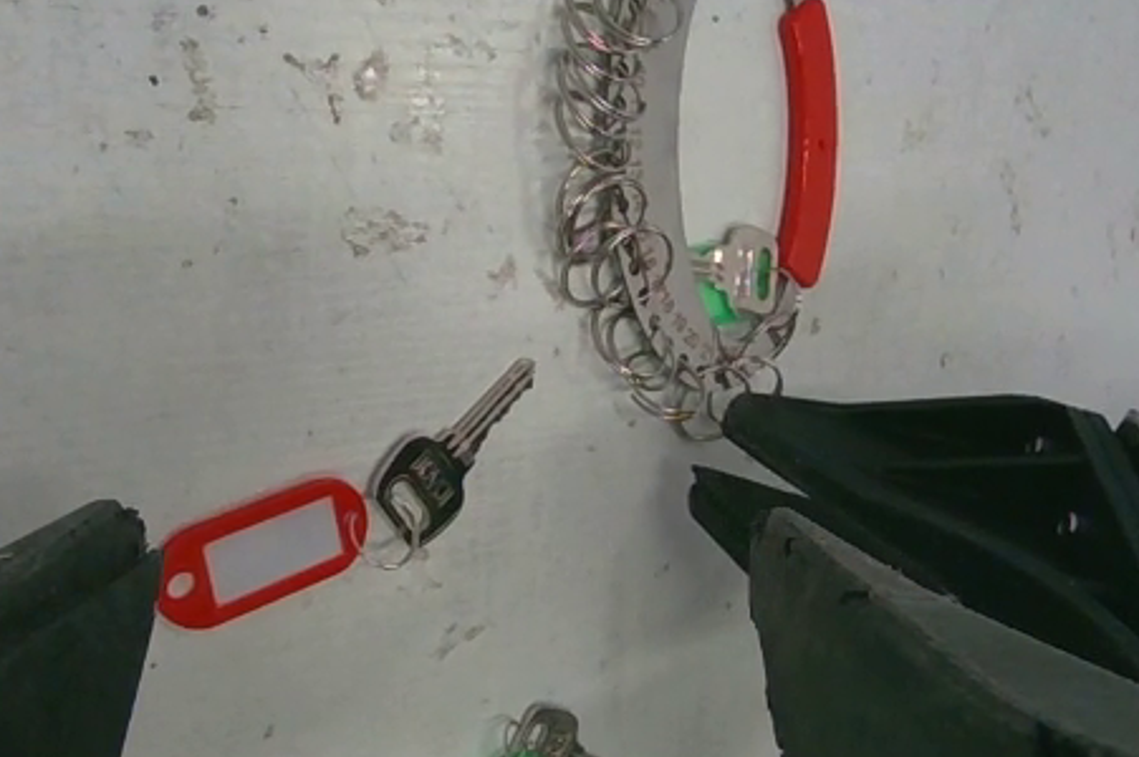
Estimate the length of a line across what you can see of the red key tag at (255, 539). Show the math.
True span: about 2.2 cm
Edge pixels: (242, 504), (278, 599)
Span in the image = sqrt((278 - 242)^2 + (599 - 504)^2) = 102 px
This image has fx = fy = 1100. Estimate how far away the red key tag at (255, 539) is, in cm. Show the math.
Distance = focal length * true span / span in the image = 1100 * 2.2 / 102 = 23.7 cm
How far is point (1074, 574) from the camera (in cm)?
22.5
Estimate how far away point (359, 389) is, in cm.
23.9
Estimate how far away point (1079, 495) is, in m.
0.236
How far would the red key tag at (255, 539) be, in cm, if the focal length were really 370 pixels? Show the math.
Distance = focal length * true span / span in the image = 370 * 2.2 / 102 = 8.0 cm
